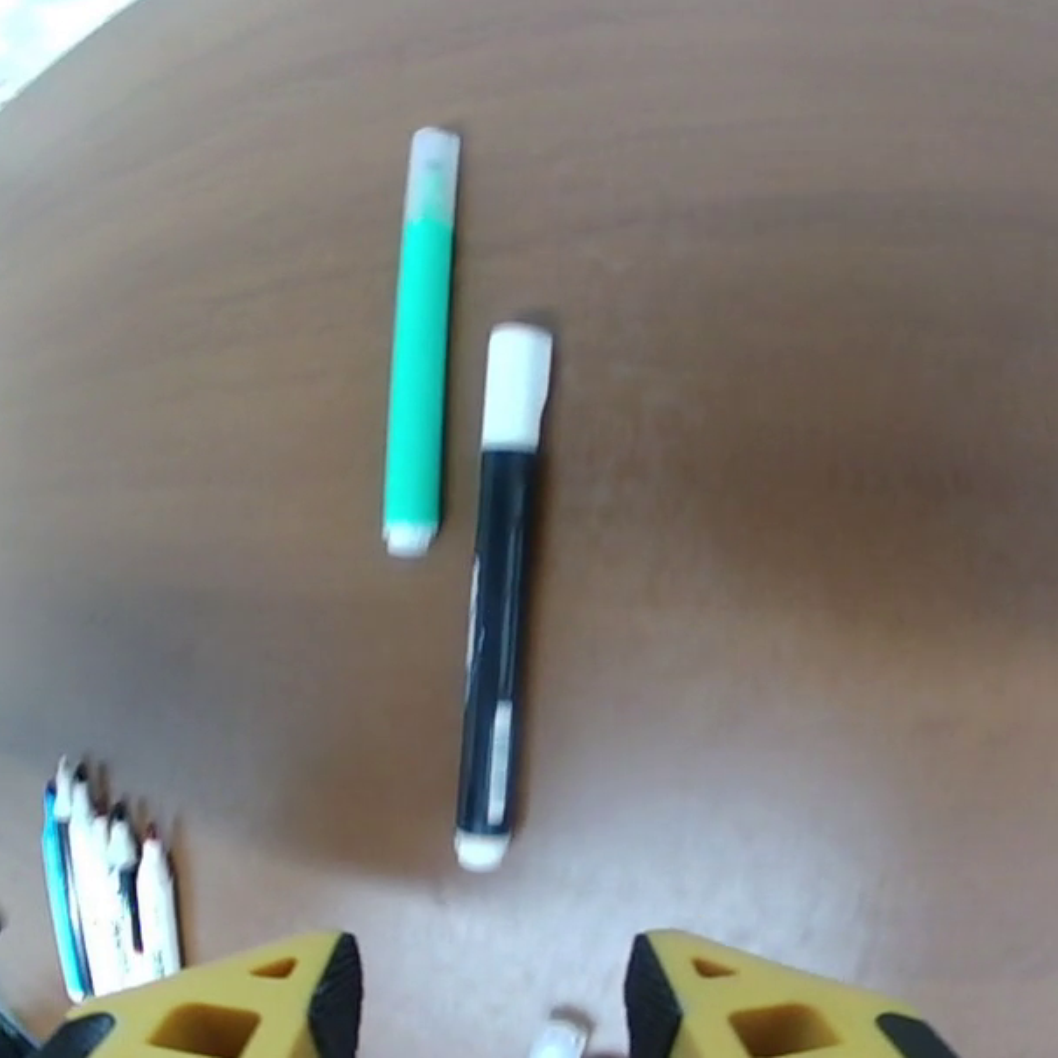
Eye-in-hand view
the white cap at <518, 389> breadth: 17mm
viewer distance to the white cap at <518, 389>: 190mm
